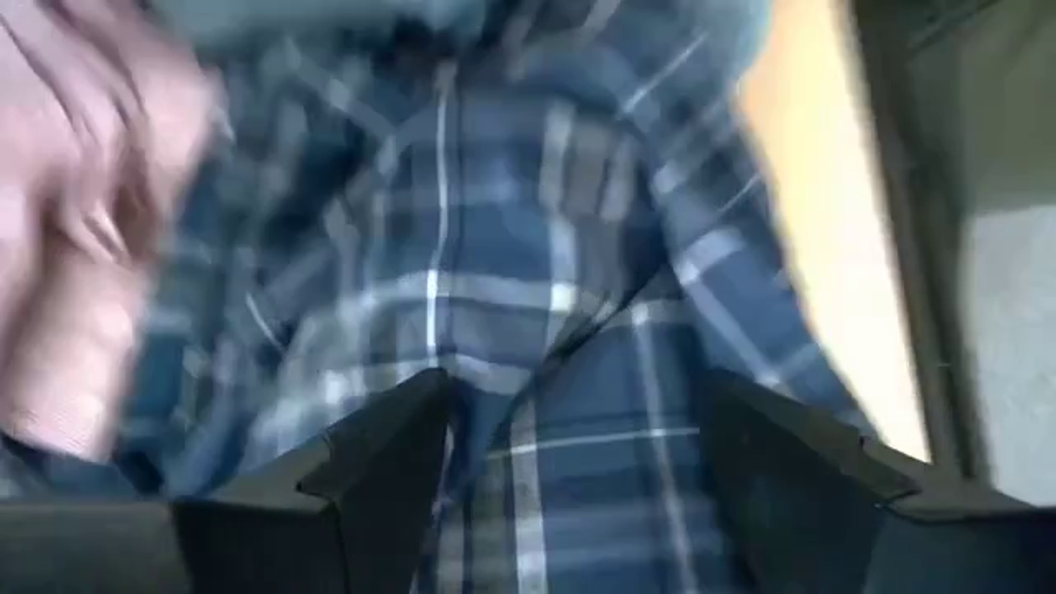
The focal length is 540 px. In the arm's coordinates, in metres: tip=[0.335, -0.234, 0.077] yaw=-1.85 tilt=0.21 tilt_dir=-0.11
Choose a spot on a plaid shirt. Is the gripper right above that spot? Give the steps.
Plaid shirt: pixel (545, 266)
Going straight down, the gripper lands at: (581, 395)
Offset right in the image ≈ -0.007 m
Offset up in the image ≈ 0.026 m
Image right, in the arm's axes = (cos(yaw), sin(yaw)) = (cos(-1.85), sin(-1.85)) = (-0.276, -0.961)
Image up, in the arm's axes = (-sin(yaw), cos(yaw)) = (0.961, -0.276)
Move = offset right · image right + offset up · image up = -0.007 · (-0.276, -0.961) + 0.026 · (0.961, -0.276) = (0.027, 0.000) m
Target = tip + move = (0.335, -0.234) + (0.027, 0.000) = (0.362, -0.234) m
Length of the move = √(0.027² + 0.000²) = 0.027 m
Lined up (within 0.02 m)? 0.027 ≥ 0.02, so no
